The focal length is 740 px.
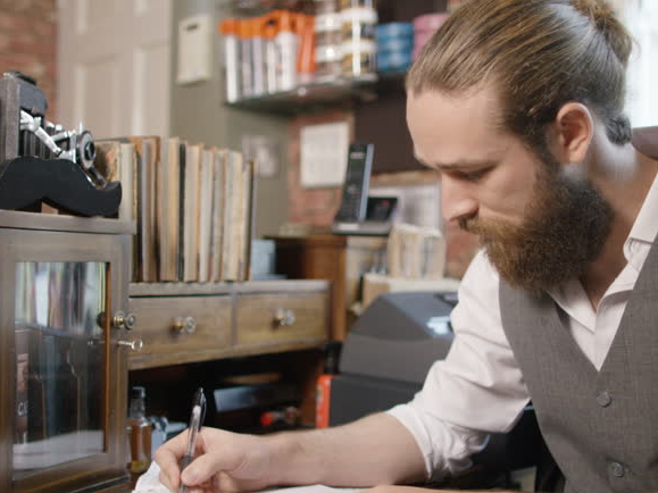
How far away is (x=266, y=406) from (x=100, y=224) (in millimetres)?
817

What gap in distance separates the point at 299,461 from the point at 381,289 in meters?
0.94

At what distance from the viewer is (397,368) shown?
55.9 inches

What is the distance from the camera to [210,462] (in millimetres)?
875

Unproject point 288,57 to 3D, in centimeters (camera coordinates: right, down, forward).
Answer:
(-13, -61, 240)

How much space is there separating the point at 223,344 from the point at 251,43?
1331 millimetres

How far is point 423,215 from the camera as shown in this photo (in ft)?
7.37

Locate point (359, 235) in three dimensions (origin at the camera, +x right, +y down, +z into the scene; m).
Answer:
(0.08, -0.03, 1.96)

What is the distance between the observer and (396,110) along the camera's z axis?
7.72 ft

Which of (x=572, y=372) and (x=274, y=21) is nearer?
(x=572, y=372)

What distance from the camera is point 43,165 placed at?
3.43 feet

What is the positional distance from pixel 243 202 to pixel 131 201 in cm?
30

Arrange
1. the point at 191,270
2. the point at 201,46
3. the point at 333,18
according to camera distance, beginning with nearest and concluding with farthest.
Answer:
the point at 191,270 → the point at 333,18 → the point at 201,46

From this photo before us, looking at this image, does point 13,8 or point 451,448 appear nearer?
point 451,448

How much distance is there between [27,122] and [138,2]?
2111 millimetres

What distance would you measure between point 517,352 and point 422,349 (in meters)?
0.36

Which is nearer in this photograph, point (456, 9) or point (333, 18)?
point (456, 9)

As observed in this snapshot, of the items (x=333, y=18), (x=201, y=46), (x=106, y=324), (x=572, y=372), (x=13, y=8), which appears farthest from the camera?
(x=13, y=8)

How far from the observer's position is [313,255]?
1.93 meters

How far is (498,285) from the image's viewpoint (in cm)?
112

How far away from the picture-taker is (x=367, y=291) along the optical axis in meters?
1.90

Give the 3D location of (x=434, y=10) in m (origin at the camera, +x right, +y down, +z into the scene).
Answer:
(0.32, -0.71, 2.22)

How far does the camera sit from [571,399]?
951 millimetres
